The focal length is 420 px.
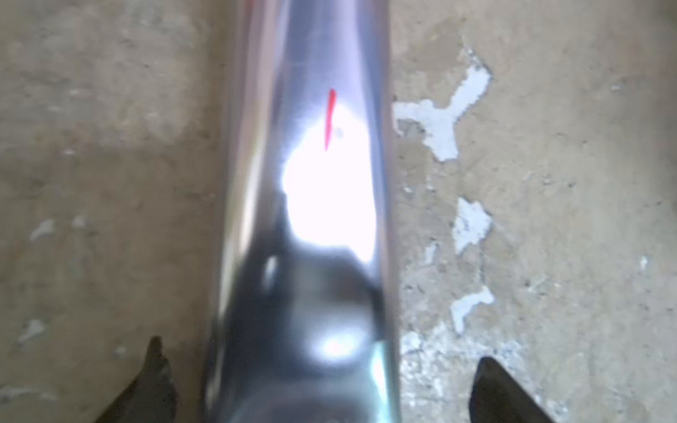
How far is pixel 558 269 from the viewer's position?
5.65 inches

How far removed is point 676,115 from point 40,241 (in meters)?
0.211

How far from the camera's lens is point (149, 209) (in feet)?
0.327

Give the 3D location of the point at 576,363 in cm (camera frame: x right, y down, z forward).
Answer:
(7.8, 4.6, 14.8)

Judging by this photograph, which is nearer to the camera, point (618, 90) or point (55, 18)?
point (55, 18)

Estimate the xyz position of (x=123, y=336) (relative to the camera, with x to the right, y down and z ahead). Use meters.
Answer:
(-0.050, 0.026, 0.100)

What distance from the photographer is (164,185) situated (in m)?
0.100

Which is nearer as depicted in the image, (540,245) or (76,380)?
(76,380)

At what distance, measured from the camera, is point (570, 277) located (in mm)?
145

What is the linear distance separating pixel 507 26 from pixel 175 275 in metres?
0.122

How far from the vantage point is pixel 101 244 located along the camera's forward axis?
0.317 ft

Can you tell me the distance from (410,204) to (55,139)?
0.300 ft

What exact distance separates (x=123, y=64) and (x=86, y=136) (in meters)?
0.018

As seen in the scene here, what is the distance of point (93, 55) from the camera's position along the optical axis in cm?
9.3

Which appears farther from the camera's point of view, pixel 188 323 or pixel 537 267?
pixel 537 267

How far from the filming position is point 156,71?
9.8 centimetres

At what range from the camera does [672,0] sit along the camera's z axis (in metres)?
0.158
